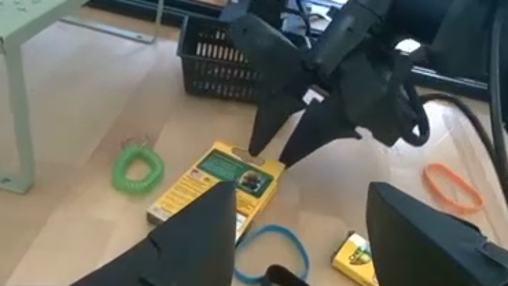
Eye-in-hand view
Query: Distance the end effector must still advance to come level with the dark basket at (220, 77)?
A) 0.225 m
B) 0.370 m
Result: B
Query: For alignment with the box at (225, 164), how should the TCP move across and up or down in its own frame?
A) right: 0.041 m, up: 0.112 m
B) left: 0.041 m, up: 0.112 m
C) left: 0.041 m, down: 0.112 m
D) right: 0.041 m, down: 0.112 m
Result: C
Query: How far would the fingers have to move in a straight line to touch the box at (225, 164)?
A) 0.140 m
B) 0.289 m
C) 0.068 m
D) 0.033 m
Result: B
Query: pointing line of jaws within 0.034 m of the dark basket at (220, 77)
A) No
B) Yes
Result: A
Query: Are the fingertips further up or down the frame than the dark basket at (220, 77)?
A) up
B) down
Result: B
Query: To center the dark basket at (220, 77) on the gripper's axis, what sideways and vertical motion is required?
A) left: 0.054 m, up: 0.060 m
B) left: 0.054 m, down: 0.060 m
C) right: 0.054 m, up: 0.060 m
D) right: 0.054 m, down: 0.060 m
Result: B
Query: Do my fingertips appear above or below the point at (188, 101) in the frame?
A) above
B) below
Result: B
